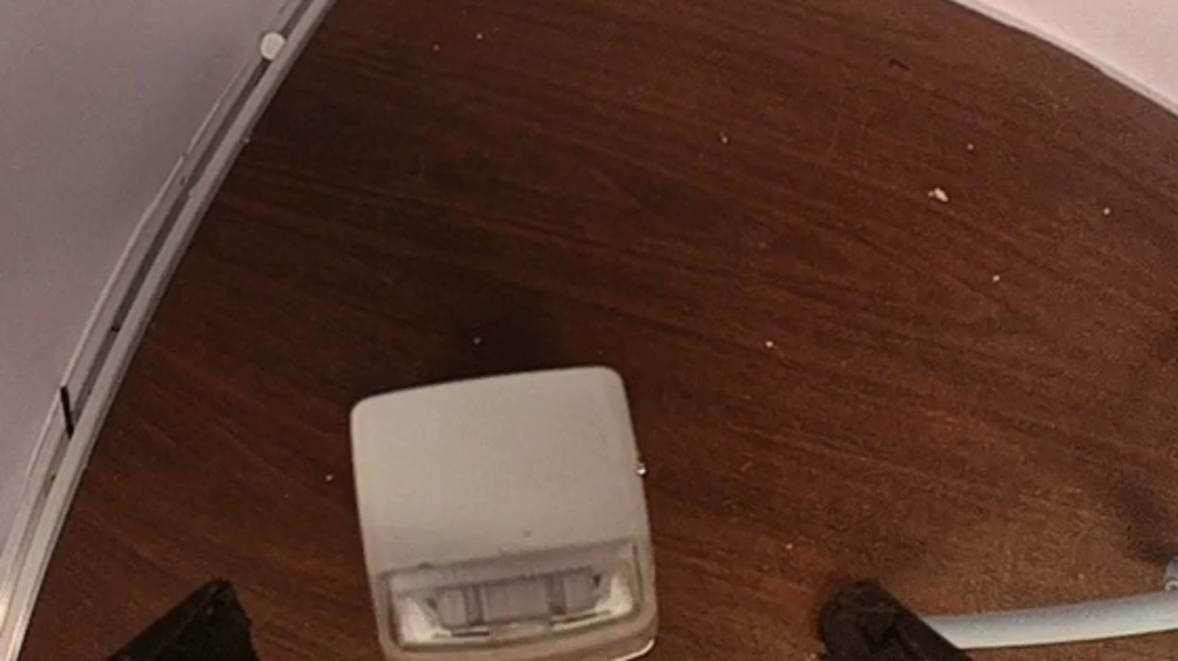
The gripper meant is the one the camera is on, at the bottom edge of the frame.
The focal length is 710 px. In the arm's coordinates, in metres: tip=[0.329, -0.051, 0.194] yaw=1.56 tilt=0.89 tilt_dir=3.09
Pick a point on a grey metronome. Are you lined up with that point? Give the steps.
Grey metronome: pixel (500, 523)
Going straight down, the gripper lands at: (540, 633)
Offset right in the image: about -0.006 m
Offset up in the image: about 0.015 m
Image right, in the arm's axes = (cos(yaw), sin(yaw)) = (cos(1.56), sin(1.56)) = (0.011, 1.000)
Image up, in the arm's axes = (-sin(yaw), cos(yaw)) = (-1.000, 0.011)
Move = offset right * image right + offset up * image up = -0.006 * (0.011, 1.000) + 0.015 * (-1.000, 0.011) = (-0.015, -0.006) m
New position = tip + move = (0.329, -0.051) + (-0.015, -0.006) = (0.314, -0.057) m
Length of the move = sqrt((-0.015)^2 + (-0.006)^2) = 0.016 m
Lined up (within 0.02 m)? 0.016 < 0.02, so yes
